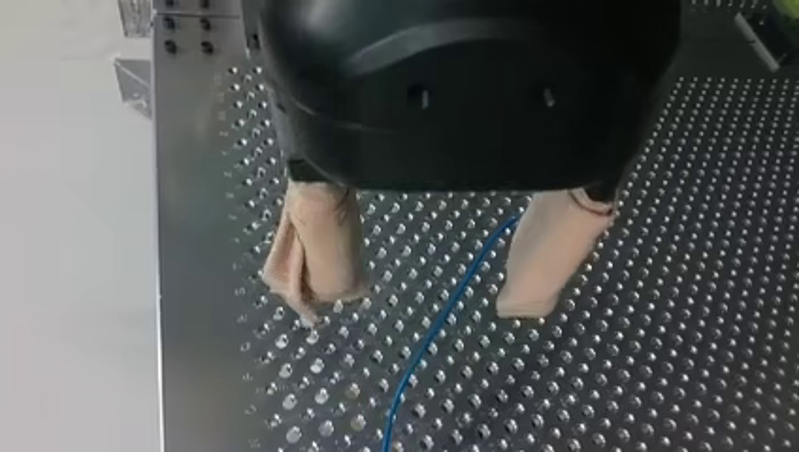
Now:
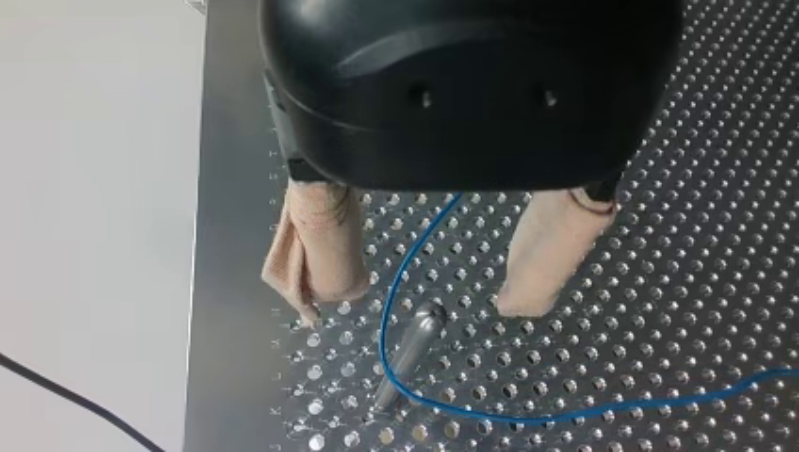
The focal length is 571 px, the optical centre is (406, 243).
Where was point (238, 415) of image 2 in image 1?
out of view
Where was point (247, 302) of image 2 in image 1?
[224, 433]
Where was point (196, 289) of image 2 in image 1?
[168, 425]
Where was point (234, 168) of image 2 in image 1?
[198, 286]
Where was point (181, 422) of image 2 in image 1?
out of view
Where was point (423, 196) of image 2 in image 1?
[393, 298]
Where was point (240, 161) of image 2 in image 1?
[203, 277]
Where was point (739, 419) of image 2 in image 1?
out of view
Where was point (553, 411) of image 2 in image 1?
out of view
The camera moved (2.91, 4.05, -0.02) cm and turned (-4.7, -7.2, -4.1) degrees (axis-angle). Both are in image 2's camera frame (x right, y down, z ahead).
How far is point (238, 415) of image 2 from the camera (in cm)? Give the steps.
Match in image 1: out of view, so can't triangulate
Estimated depth ≈ 32.8 cm
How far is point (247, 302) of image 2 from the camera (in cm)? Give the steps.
Match in image 1: (224, 433)
Lens distortion: small
Corrected for the turn = (224, 433) rotated by (4.7, 7.2, 4.1) degrees = (293, 367)
Disparity in y = 367 - 302 = 65 px
Pixels from centre = 367 - 243 = 124 px
Depth = (focal length * move down - pixels from centre * move ahead) / disparity = (571 * 4.05 - 124 * (-0.02)) / 65 = (2312.55 - (-2.48)) / 65 = 2315.03 / 65 = 35.6 cm
